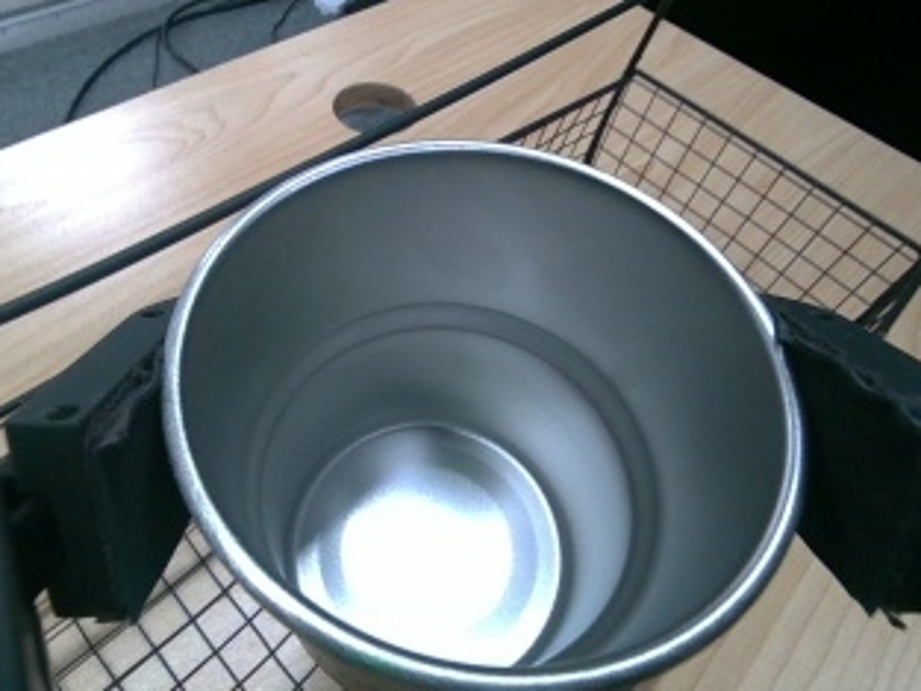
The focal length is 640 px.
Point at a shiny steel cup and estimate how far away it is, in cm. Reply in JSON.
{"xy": [484, 433], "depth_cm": 12.8}
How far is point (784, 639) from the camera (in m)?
0.23
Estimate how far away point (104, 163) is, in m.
0.32
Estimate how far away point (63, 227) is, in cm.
29.0
